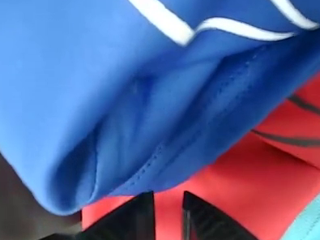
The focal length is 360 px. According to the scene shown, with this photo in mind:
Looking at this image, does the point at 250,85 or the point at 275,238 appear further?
the point at 275,238

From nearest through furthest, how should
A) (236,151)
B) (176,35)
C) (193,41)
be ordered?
(176,35)
(193,41)
(236,151)

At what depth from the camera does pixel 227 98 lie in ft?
0.388

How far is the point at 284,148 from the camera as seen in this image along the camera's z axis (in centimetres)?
12.5

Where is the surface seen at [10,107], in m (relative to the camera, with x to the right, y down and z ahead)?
(-0.035, -0.003, 0.088)

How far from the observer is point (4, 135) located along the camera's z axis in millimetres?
96

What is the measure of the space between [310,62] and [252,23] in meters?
0.022

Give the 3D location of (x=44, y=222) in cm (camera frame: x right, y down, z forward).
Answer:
(-4.9, 4.4, 15.6)

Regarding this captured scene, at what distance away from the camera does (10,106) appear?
88mm

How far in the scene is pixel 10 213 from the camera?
0.482 feet

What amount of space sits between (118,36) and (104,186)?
52mm

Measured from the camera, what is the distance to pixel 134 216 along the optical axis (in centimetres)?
11.3

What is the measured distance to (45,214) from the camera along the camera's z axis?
157 millimetres

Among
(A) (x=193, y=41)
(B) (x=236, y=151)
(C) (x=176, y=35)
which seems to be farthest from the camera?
(B) (x=236, y=151)

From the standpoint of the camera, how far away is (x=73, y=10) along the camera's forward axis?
2.89 inches

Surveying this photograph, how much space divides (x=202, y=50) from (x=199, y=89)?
17 mm

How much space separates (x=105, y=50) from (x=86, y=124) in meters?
0.017

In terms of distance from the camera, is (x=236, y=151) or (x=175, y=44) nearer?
(x=175, y=44)

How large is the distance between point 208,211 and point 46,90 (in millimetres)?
63

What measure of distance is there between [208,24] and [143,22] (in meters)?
0.027

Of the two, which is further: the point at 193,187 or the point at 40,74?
the point at 193,187

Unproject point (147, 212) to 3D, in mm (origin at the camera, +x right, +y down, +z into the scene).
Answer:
(-4, 30, 117)

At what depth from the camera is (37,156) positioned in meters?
0.084
